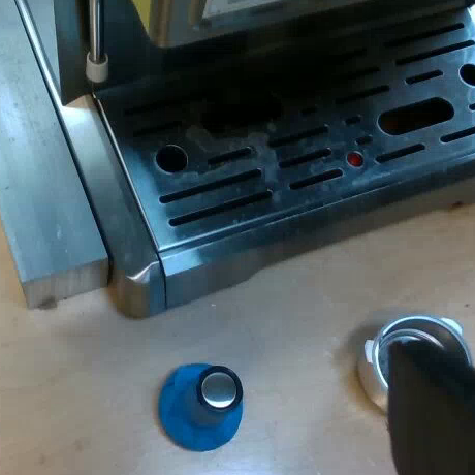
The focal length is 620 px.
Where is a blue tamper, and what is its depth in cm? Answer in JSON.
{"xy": [201, 393], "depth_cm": 31.3}
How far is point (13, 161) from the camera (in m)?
0.37
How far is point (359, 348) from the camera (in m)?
0.41
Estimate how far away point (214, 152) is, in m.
0.38
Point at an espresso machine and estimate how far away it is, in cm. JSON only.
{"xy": [247, 129], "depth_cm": 39.0}
